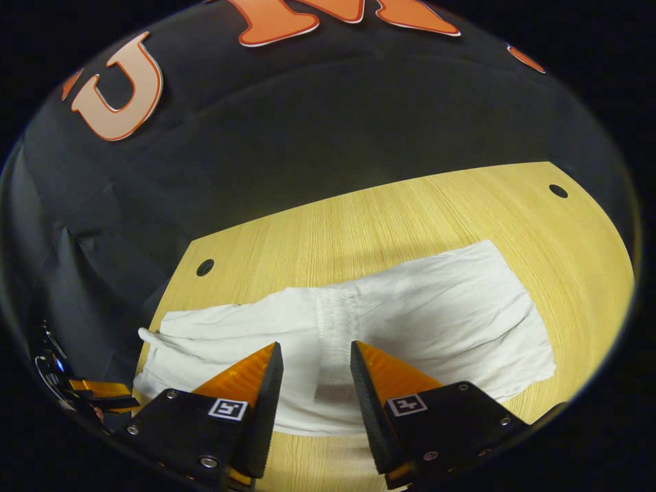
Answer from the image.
The tabletop at pixel column 389, row 212 is at a depth of 16.9 in.
The depth of point column 264, row 315 is 12.6 in.
The distance from the tabletop at pixel column 389, row 212 to point column 219, row 232 is 19.0 in.
The photo places point column 164, row 324 at a depth of 13.3 in.
Taking point column 408, row 398 as the reference, point column 413, row 173 is farther away by 15.1 in.
The range from the camera to point column 219, row 232 is 23.7 in.
Point column 414, row 210 lies at roughly 16.2 in from the camera.
The scene depth at point column 209, row 342 is 11.8 in.
